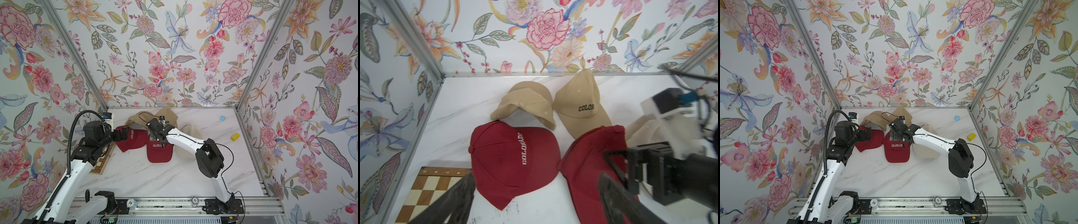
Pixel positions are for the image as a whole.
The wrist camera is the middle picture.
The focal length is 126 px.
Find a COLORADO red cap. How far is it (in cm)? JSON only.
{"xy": [507, 155], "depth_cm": 26.7}
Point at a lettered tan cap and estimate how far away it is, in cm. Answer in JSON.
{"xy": [581, 108], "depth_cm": 40.6}
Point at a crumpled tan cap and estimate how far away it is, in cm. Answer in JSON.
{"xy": [526, 102], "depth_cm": 32.2}
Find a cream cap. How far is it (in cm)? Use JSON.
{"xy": [639, 130], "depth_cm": 35.9}
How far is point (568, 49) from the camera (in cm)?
52.2
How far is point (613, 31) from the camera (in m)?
0.497
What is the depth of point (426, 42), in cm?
43.1
